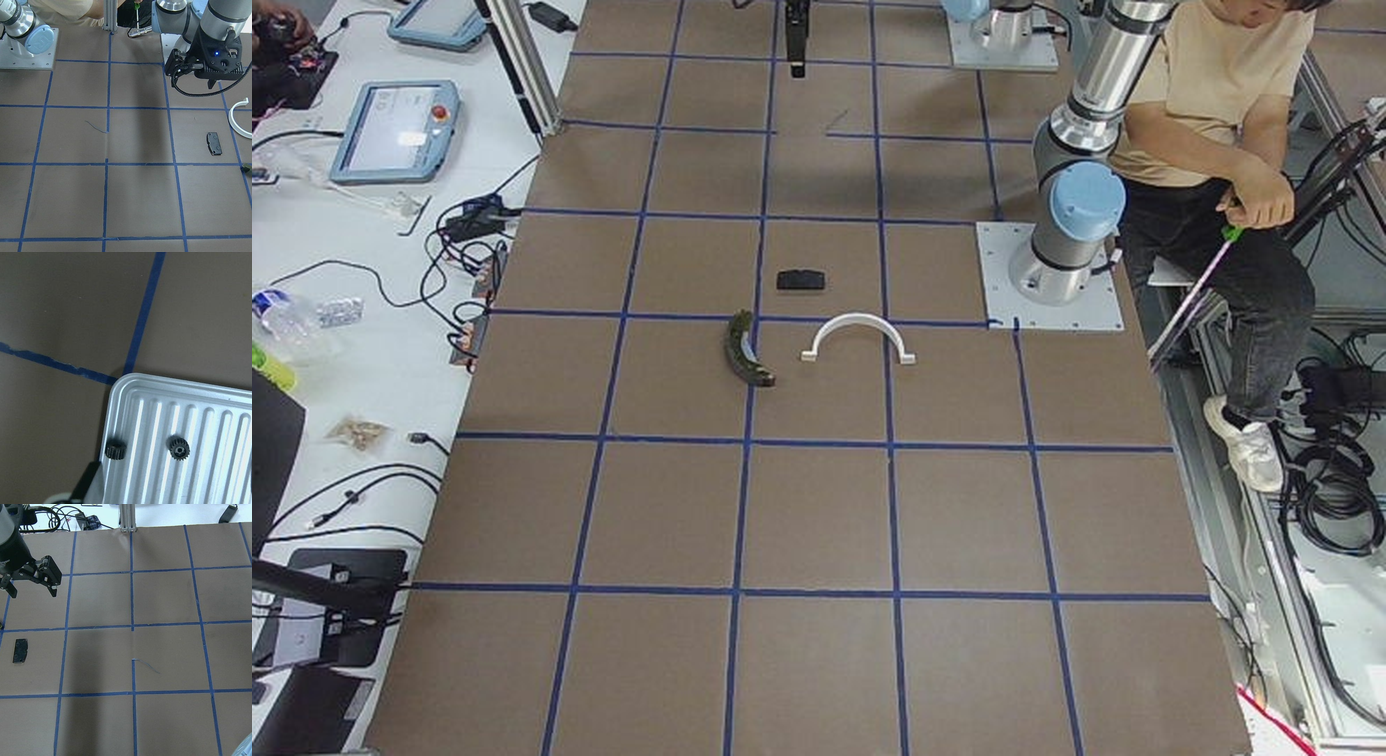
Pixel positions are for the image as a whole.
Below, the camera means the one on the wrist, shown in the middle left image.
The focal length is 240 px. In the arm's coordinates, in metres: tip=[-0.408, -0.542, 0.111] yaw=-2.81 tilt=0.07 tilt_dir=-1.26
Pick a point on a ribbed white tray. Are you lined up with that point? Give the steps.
Ribbed white tray: at (235, 425)
Spot straight below the gripper: (168, 426)
Gap right in the picture ≈ 0.073 m
Gap up in the picture ≈ -0.002 m
Picture right, in the arm's axes = (cos(yaw), sin(yaw)) = (cos(-2.81), sin(-2.81)) = (-0.946, -0.326)
Picture up, in the arm's axes = (-sin(yaw), cos(yaw)) = (0.326, -0.946)
Move = gap right × picture right + gap up × picture up = 0.073 × (-0.946, -0.326) + (-0.002) × (0.326, -0.946) = (-0.070, -0.022) m
Target = tip + move = (-0.408, -0.542) + (-0.070, -0.022) = (-0.478, -0.564) m
Length of the move = √((-0.070)² + (-0.022)²) = 0.073 m
Lined up (within 0.02 m)? 0.073 ≥ 0.02, so no
